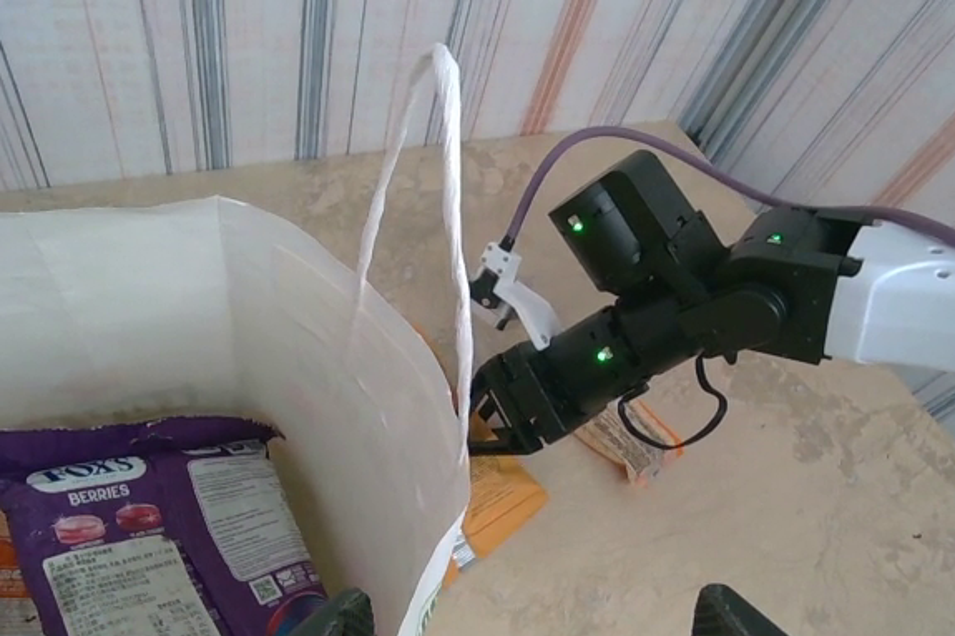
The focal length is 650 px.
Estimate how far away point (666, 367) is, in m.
0.404
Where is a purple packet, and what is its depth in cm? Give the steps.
Pixel: (163, 560)
Opposite edges: (37, 607), (293, 521)
Span in pixels = sqrt((293 - 37)**2 + (607 - 521)**2) = 270 px
Real span ~ 11.2 cm
Distance from the camera = focal length * real span / span in pixels = 650 * 11.2 / 270 = 27.0 cm
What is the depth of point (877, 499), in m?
0.618
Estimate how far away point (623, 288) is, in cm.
38.9
